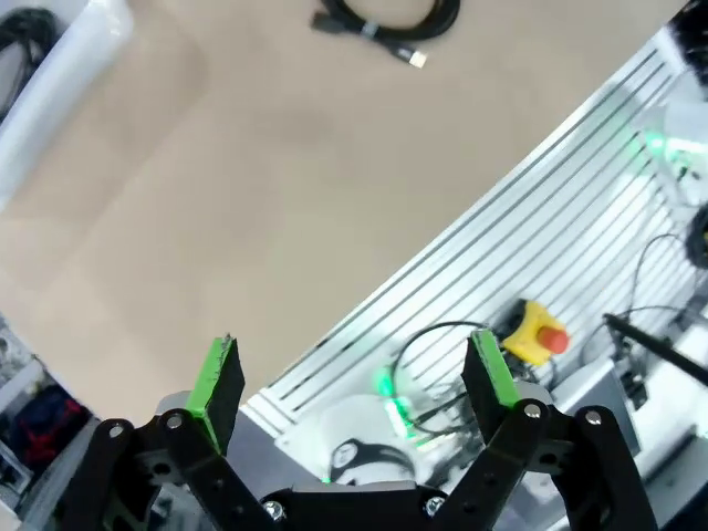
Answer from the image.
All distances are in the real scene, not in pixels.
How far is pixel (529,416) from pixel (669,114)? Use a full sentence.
Taking depth into account, pixel (529,416) and pixel (669,114) are 0.754 metres apart.
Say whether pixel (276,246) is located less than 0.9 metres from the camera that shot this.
Yep
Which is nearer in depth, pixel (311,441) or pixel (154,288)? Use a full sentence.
Of pixel (311,441) and pixel (154,288), the shallower in depth is pixel (154,288).
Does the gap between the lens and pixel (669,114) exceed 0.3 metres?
Yep
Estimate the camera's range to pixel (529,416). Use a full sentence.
The distance between the lens and pixel (529,416) is 0.095 metres.
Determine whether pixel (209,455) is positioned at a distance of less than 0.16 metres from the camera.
Yep
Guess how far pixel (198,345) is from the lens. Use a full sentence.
From where the picture was taken, pixel (198,345) is about 0.415 metres away.
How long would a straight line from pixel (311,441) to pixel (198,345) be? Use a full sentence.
Taking depth into account, pixel (311,441) and pixel (198,345) are 0.302 metres apart.
